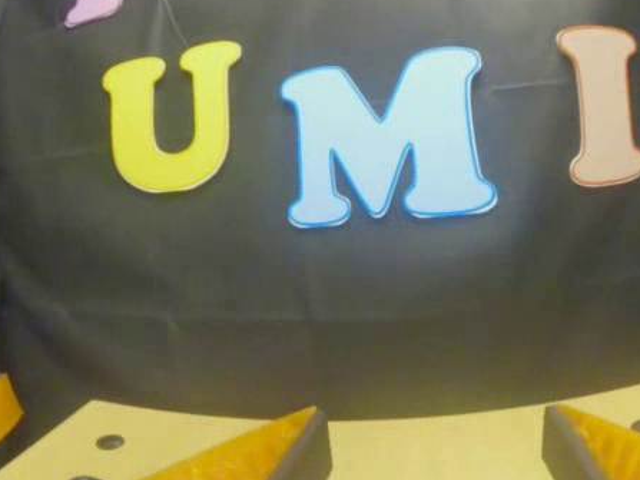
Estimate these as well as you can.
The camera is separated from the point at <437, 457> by 57.4cm.
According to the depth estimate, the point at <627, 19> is 62.6cm from the camera.
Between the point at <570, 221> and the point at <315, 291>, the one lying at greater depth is the point at <315, 291>.
